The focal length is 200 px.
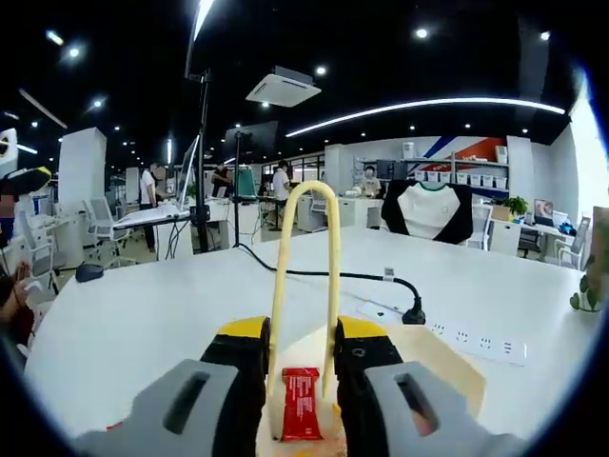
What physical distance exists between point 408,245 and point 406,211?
0.915 ft

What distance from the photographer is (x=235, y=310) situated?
0.923 ft

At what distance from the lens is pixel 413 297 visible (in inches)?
11.99

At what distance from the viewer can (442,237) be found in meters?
0.696

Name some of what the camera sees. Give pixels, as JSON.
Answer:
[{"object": "white power strip", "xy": [476, 345]}, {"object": "cream tray", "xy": [447, 373]}, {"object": "black cable", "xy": [376, 277]}, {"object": "red snack packet", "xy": [301, 416]}]

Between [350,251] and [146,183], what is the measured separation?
10.294 ft

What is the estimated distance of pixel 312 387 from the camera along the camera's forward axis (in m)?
0.132

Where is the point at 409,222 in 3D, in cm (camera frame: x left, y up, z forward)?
(-49.4, 2.2, 82.9)

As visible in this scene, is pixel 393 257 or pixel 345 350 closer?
pixel 345 350

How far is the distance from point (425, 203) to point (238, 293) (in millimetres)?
859

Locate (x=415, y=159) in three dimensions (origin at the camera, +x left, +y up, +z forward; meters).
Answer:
(-2.706, 1.622, 4.049)

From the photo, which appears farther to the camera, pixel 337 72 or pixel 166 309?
pixel 337 72

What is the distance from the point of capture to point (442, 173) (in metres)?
3.499

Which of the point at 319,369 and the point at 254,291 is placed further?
the point at 254,291

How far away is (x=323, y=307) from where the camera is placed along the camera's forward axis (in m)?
0.300

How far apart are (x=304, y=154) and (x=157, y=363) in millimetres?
5963

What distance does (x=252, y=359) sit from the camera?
63 millimetres

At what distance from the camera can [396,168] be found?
333.2 cm
